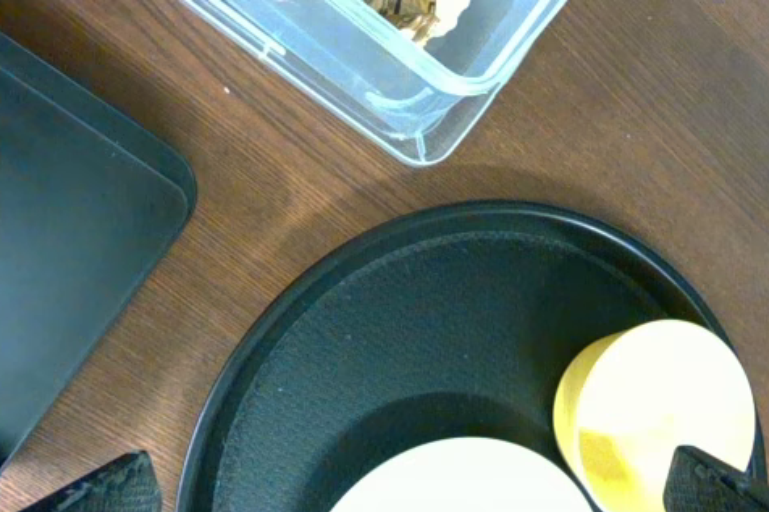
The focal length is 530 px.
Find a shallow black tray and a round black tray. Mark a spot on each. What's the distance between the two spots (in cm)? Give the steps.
Shallow black tray: pixel (47, 194), depth: about 26.0 cm
Round black tray: pixel (412, 346), depth: about 30.7 cm
Gap in the image plane: about 20.0 cm
Depth gap = 30.7 - 26.0 = 4.7 cm
Straight-line distance = sqrt(gap in the image plane^2 + depth gap^2) = sqrt(20.0^2 + 4.7^2) = 20.5 cm
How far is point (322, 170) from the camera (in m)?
0.299
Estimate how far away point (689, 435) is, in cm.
32.6
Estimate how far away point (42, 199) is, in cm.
26.0
